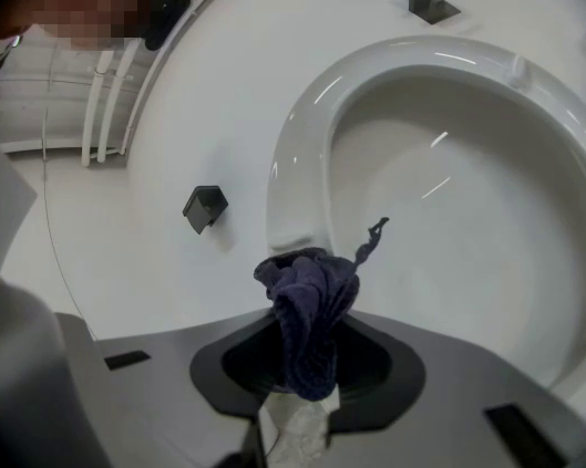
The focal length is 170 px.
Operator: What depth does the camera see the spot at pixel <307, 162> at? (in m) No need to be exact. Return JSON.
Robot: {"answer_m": 0.14}
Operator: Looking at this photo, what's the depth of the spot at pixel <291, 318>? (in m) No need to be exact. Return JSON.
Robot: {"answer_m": 0.09}
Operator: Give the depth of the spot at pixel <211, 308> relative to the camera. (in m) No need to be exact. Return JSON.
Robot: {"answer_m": 0.88}
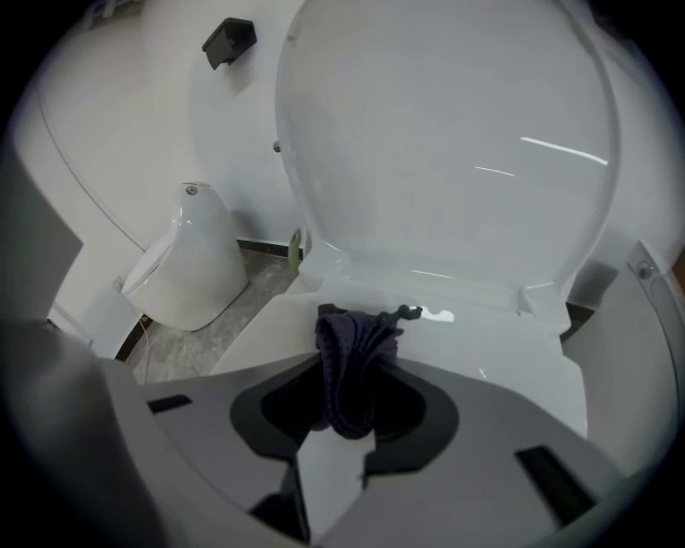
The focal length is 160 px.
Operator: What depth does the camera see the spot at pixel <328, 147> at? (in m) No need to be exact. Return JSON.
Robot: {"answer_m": 0.14}
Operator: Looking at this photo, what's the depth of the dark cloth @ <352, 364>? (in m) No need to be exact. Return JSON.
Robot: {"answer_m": 0.09}
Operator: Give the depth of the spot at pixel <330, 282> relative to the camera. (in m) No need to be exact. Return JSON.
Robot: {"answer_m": 0.17}
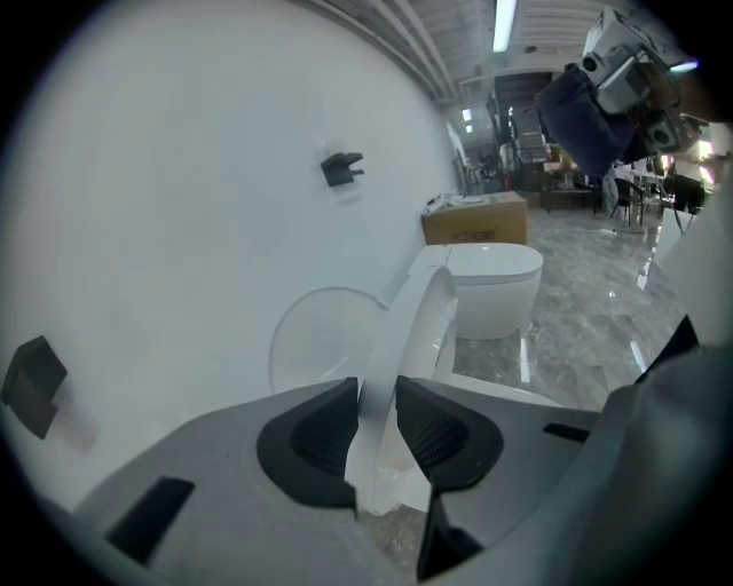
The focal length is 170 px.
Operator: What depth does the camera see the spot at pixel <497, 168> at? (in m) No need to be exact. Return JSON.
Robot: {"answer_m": 3.30}
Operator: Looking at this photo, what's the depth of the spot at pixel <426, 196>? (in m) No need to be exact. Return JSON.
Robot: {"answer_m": 1.50}
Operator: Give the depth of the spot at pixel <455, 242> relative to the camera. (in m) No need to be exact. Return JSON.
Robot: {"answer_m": 1.33}
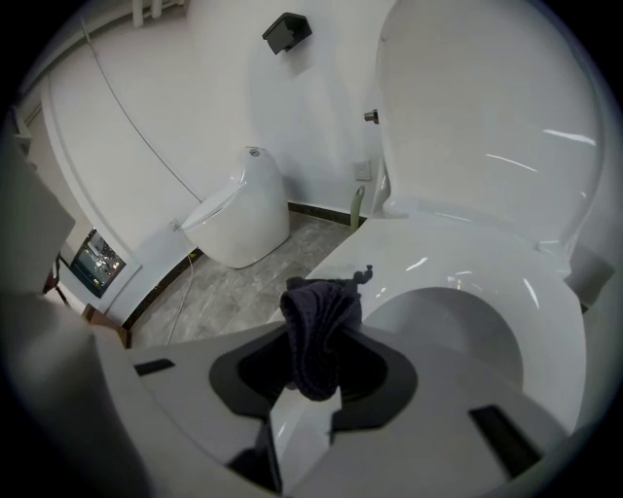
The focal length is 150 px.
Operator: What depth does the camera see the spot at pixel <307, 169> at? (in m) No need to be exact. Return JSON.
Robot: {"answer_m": 0.84}
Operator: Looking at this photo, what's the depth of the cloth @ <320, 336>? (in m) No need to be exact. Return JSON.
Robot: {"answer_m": 0.09}
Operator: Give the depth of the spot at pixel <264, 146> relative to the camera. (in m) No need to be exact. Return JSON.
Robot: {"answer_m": 0.93}
